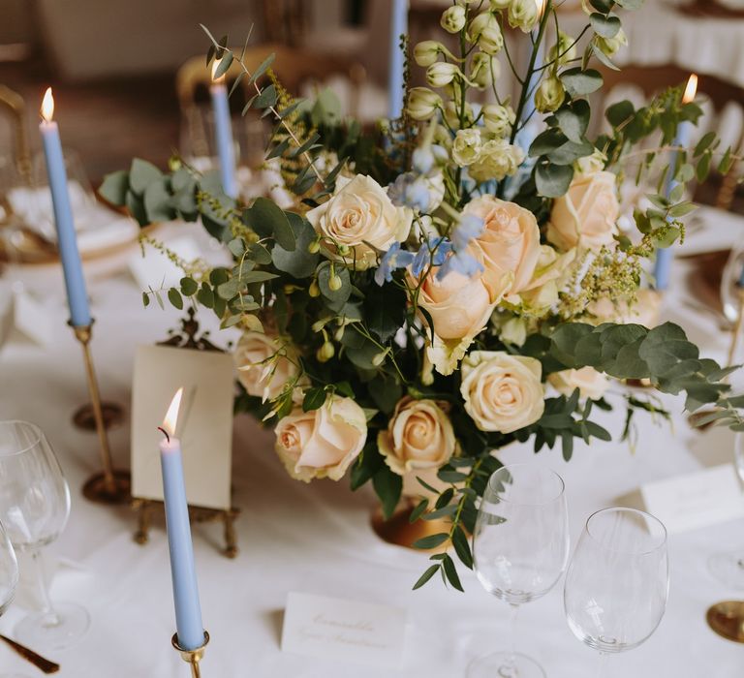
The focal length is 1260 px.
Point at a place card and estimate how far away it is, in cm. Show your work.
Position in the image: (192, 421)
Edges: (174, 348), (192, 505)
Size in the image = sqrt((192 - 174)**2 + (505 - 348)**2) = 158 px
Physical size ~ 17.4 cm
Depth = focal length * physical size / size in the image = 1260 * 17.4 / 158 = 138.8 cm
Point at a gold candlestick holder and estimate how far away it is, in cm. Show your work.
Position in the image: (108, 477)
Edges: (82, 325), (111, 502)
Size in the image = sqrt((111 - 82)**2 + (502 - 325)**2) = 179 px
Physical size ~ 20.7 cm
Depth = focal length * physical size / size in the image = 1260 * 20.7 / 179 = 145.7 cm
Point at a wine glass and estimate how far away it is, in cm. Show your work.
Position in the image: (518, 550)
Edges: (505, 676), (530, 463)
Size in the image = sqrt((530 - 505)**2 + (676 - 463)**2) = 214 px
Physical size ~ 20.3 cm
Depth = focal length * physical size / size in the image = 1260 * 20.3 / 214 = 119.5 cm
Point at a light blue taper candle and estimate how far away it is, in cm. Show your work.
Position in the image: (179, 536)
Edges: (179, 388), (191, 648)
Size in the image = sqrt((191 - 179)**2 + (648 - 388)**2) = 260 px
Physical size ~ 22.4 cm
Depth = focal length * physical size / size in the image = 1260 * 22.4 / 260 = 108.6 cm
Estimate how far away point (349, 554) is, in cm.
139.3
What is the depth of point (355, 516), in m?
1.44
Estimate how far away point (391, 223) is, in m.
1.13
